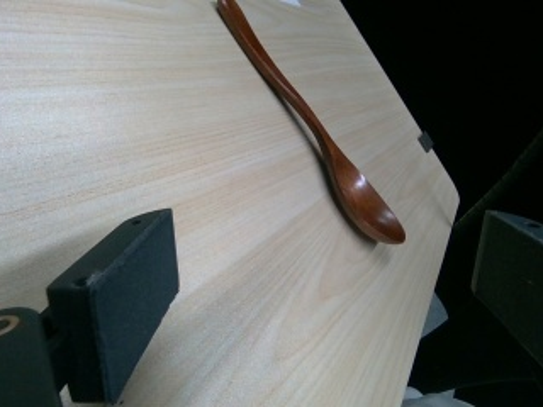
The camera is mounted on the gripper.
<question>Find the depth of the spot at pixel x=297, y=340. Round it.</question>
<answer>15 cm</answer>
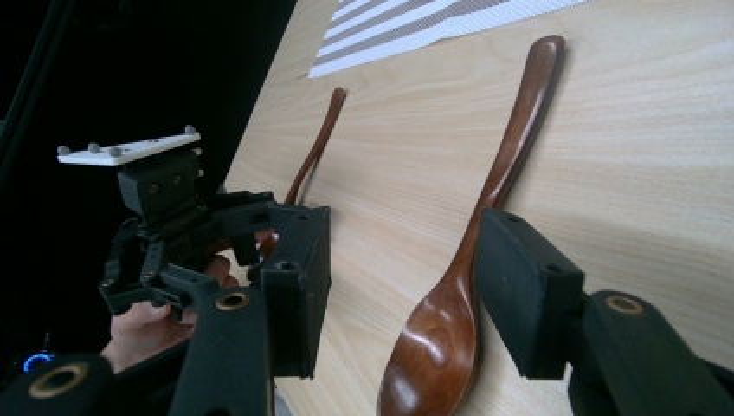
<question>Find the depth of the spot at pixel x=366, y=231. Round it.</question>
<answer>24 cm</answer>
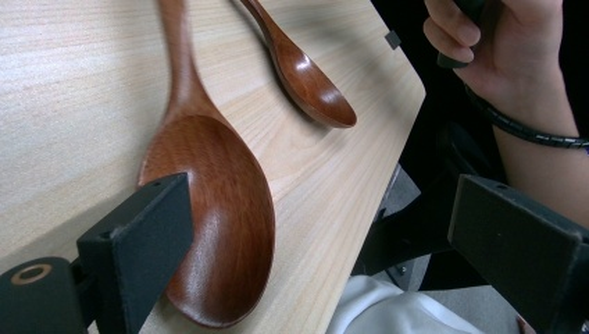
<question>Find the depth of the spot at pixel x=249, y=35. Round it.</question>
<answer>18 cm</answer>
